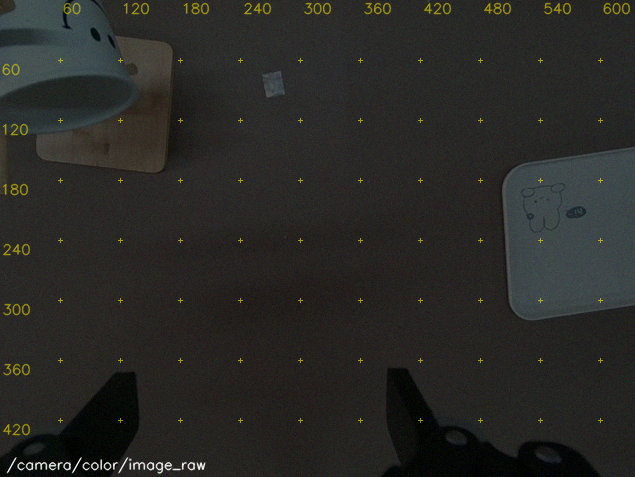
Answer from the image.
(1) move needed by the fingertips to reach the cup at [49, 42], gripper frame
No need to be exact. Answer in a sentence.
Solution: Seen from the gripper's frame, the fingertips reach the cup at [49, 42] by moving 5in left, 6in up and 3in forward.
